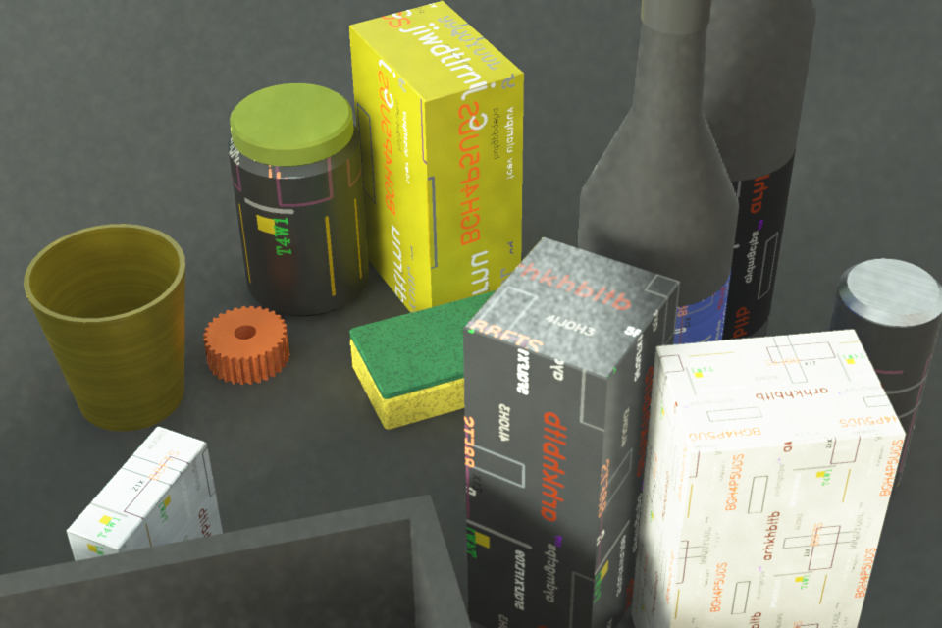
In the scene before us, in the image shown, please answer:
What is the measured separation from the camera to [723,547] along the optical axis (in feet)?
2.02

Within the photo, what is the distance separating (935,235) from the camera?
3.239ft

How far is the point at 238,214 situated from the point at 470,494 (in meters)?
0.30

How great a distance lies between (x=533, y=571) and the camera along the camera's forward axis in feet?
2.26

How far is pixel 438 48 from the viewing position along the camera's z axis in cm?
84.1

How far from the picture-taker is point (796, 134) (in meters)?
0.78

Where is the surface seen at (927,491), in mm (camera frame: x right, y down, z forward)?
(253, 98, 806)

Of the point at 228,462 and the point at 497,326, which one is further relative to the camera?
the point at 228,462

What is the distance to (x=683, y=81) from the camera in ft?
2.11

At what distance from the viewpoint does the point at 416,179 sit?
2.772 ft

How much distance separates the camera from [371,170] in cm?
91.0

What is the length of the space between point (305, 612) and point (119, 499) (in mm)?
115

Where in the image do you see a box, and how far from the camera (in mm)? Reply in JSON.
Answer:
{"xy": [763, 484], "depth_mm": 594}

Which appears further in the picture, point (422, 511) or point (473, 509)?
point (473, 509)

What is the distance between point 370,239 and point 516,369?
1.175 feet

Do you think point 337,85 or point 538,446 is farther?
point 337,85

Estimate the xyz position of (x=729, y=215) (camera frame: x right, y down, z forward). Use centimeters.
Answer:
(12.1, -4.6, 68.4)

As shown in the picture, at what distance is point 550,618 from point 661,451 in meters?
0.12
